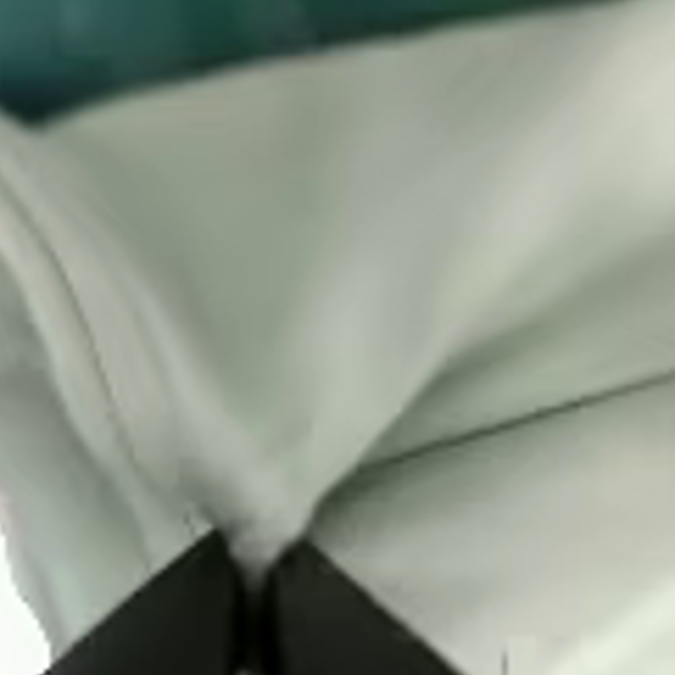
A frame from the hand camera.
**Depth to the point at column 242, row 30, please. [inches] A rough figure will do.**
around 10 in

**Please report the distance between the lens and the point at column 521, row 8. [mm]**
around 271 mm

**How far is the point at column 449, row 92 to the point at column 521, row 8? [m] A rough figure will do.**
around 0.03 m

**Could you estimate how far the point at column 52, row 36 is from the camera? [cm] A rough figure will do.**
around 25 cm

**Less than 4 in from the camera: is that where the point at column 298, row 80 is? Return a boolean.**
false

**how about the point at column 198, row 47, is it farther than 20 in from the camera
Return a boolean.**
false

